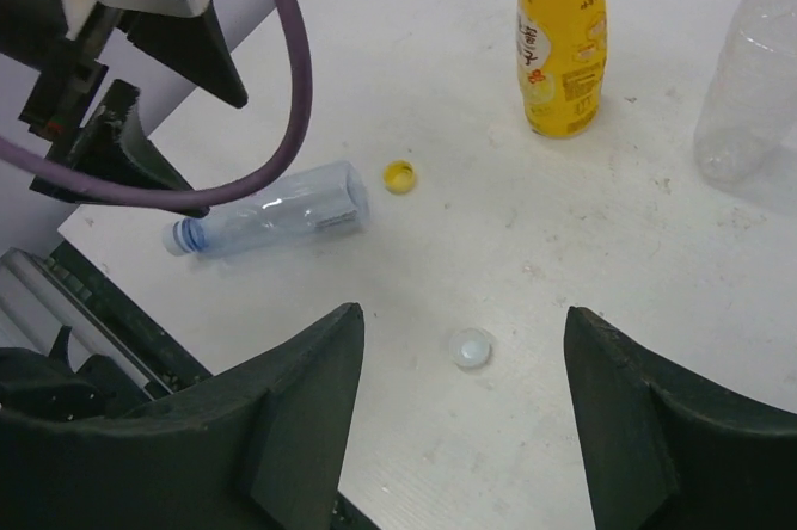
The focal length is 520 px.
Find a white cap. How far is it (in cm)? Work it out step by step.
Pixel: (471, 341)
Endpoints: (449, 348), (490, 348)
Apparent size = 490 - 449 = 41 px
Physical size ~ 3.3 cm
Distance = focal length * physical size / apparent size = 520 * 3.3 / 41 = 41.9 cm
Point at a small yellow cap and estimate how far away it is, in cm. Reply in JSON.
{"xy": [400, 178], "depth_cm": 49.3}
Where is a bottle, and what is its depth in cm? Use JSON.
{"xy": [791, 19], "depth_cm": 28.9}
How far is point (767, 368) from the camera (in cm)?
36.7
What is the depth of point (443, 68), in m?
0.545
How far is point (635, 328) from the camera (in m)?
0.396
